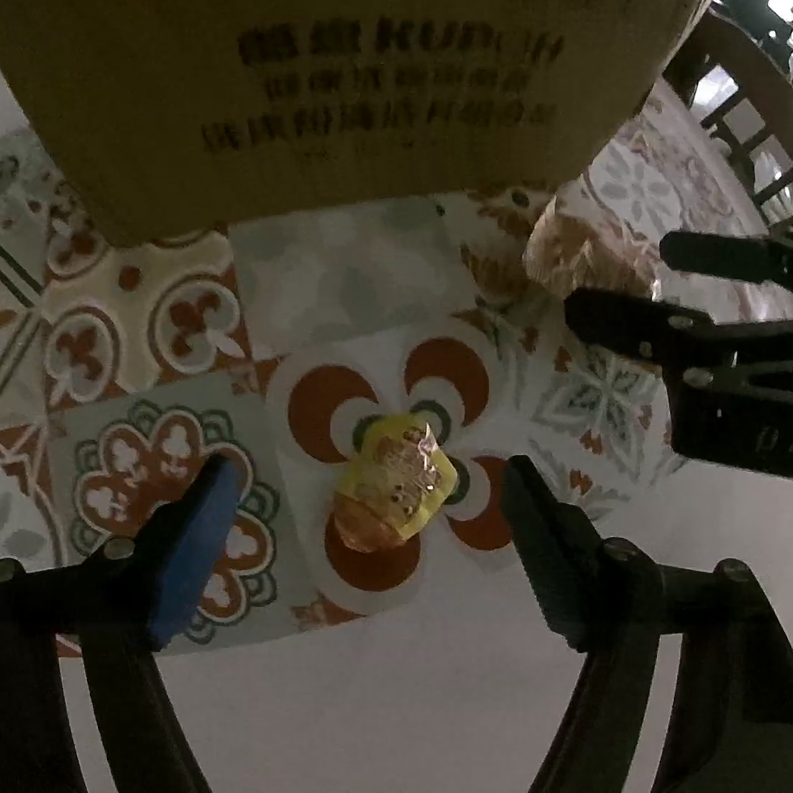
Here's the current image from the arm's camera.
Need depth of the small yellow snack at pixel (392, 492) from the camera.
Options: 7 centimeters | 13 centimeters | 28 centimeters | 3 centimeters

13 centimeters

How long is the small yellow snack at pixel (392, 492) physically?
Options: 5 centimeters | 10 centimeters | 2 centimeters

5 centimeters

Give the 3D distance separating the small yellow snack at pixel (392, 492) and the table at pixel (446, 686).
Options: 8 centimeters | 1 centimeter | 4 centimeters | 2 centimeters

8 centimeters

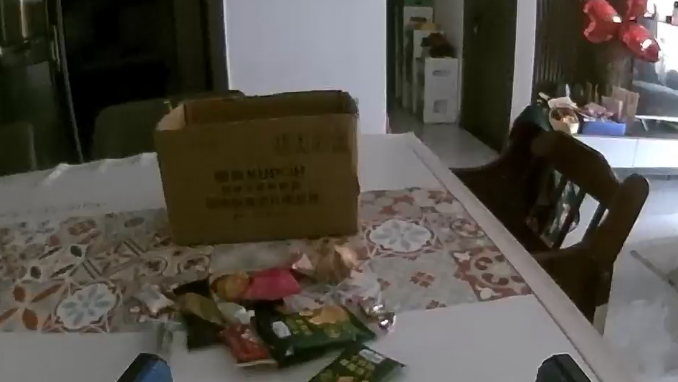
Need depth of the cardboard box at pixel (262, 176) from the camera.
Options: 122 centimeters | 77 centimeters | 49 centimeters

49 centimeters

